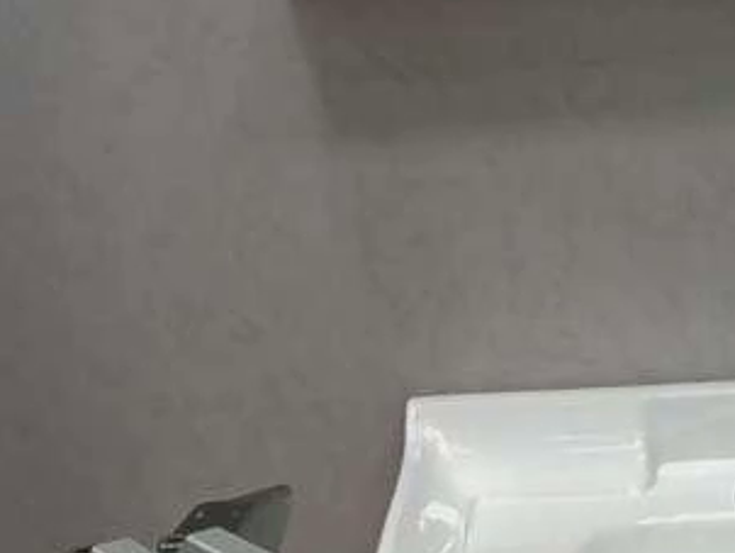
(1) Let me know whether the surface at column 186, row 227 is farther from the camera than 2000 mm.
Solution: No.
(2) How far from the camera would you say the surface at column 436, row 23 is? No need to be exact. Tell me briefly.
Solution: It's roughly 824 mm from the lens.
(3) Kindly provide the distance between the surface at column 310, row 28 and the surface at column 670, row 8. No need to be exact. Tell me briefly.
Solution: Best guess: 309 mm.
